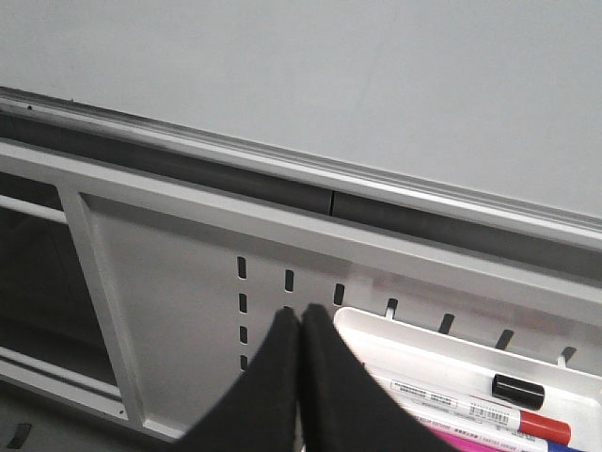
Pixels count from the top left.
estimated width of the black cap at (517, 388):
1.7 cm
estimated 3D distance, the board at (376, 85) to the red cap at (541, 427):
24.2 cm
